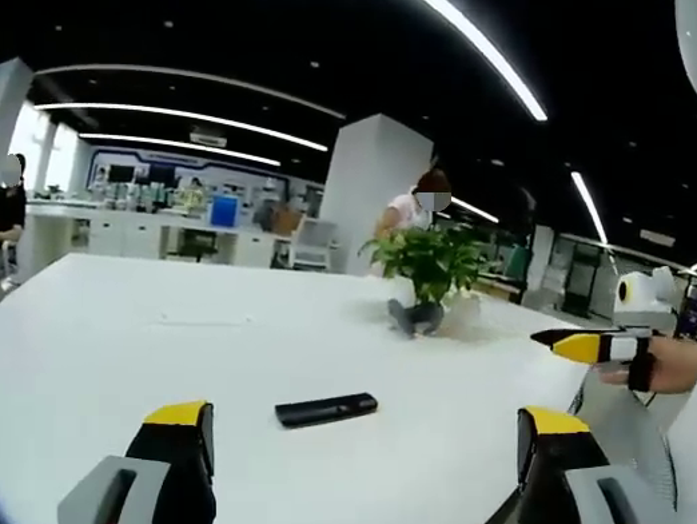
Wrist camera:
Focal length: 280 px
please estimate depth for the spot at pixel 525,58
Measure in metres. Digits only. 1.360
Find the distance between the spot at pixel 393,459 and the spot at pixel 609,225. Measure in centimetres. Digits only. 550.6
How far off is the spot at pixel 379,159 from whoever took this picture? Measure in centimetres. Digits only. 297.2
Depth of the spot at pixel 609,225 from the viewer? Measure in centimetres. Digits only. 333.2
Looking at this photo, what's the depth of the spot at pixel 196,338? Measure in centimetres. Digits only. 47.0
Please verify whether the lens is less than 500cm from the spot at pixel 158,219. yep
